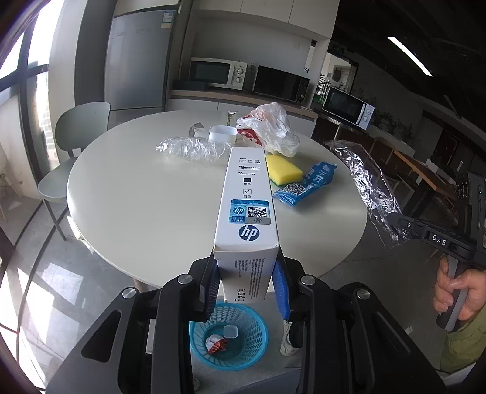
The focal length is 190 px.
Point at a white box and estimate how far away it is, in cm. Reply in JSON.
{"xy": [247, 238], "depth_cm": 8.9}
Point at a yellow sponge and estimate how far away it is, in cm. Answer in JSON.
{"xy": [282, 173], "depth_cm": 33.9}
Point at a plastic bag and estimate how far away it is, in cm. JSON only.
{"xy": [269, 121], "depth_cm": 32.4}
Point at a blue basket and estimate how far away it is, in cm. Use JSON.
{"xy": [245, 349], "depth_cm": 61.5}
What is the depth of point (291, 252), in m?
0.23
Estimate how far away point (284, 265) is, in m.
0.09
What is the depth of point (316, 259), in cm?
23.1
